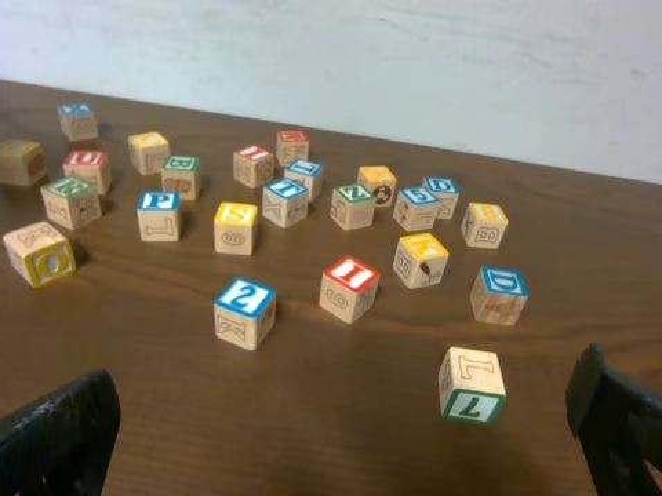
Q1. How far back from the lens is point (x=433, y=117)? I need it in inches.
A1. 22.5 in, roughly.

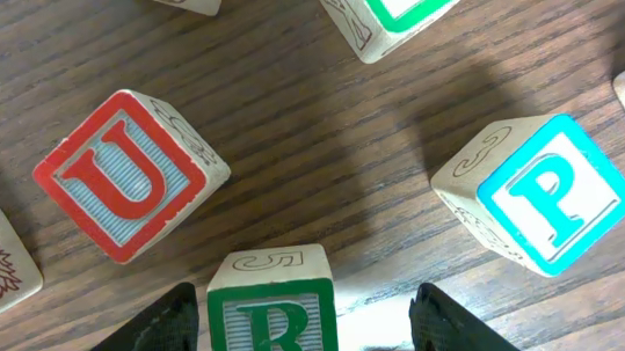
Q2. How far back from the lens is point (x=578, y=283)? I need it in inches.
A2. 4.9 in, roughly.

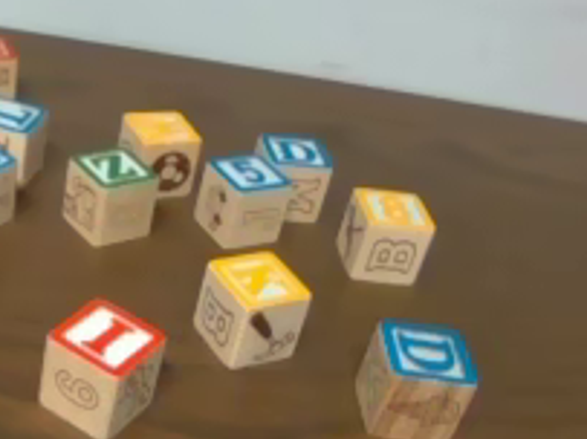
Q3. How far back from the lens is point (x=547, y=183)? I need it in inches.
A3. 22.2 in, roughly.

